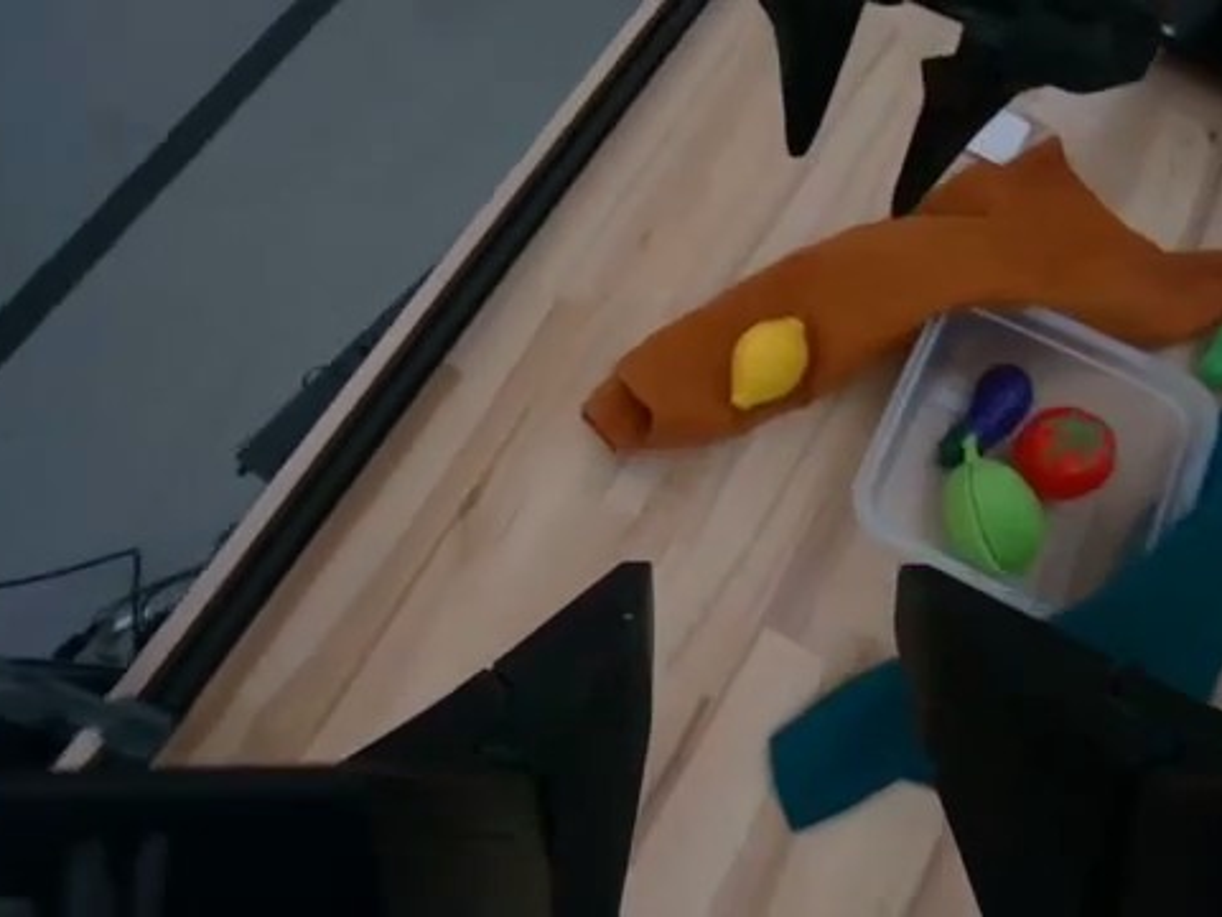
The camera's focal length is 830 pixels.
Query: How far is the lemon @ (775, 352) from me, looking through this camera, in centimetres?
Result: 49.2
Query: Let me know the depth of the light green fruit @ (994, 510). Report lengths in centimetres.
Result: 45.8
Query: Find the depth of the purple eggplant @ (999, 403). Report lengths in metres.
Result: 0.493
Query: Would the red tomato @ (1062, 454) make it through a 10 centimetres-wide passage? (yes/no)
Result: yes
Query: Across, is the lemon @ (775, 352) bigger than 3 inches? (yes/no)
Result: no
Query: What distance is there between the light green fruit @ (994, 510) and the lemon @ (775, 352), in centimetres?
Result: 15.4
